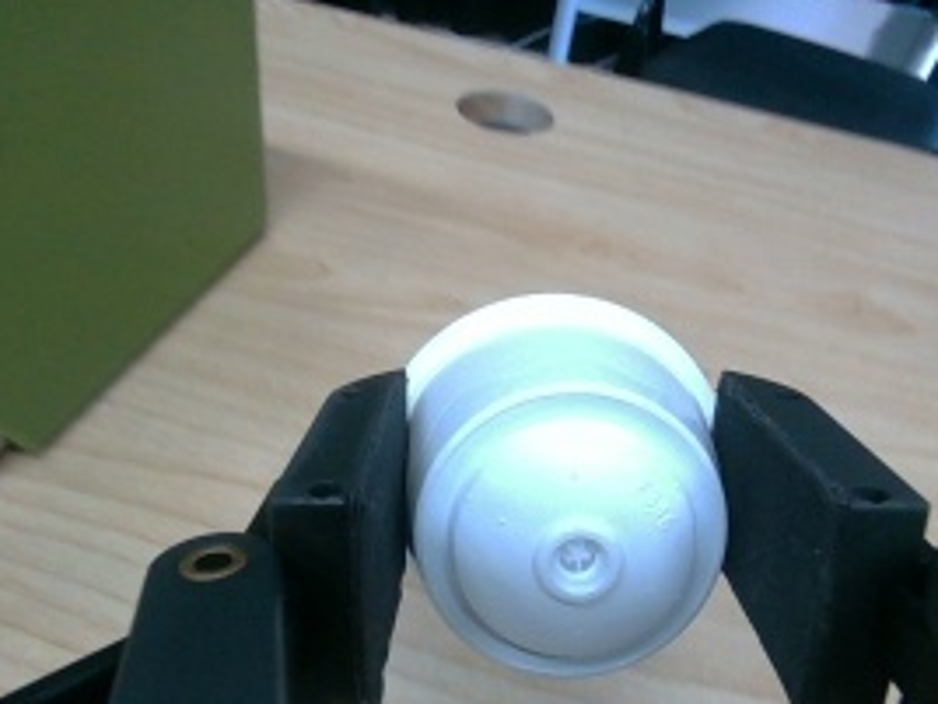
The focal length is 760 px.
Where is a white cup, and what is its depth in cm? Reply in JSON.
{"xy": [565, 492], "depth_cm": 8.3}
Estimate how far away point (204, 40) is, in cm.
20.4
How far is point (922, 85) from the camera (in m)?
1.02
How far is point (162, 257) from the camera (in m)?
0.21
